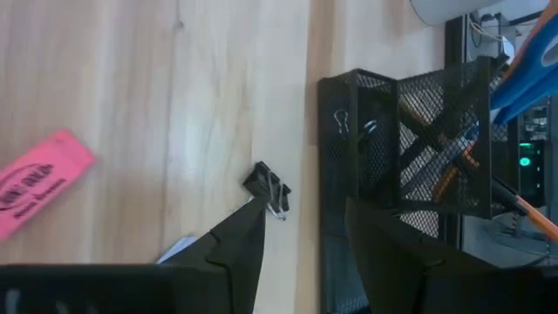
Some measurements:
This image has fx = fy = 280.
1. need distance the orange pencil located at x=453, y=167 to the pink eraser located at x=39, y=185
9.5in
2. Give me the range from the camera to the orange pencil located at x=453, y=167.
8.0in
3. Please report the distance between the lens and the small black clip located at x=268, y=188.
7.1in
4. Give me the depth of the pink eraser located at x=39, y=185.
4.8in
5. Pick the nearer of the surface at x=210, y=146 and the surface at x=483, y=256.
The surface at x=210, y=146
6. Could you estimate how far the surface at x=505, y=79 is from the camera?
7.2in
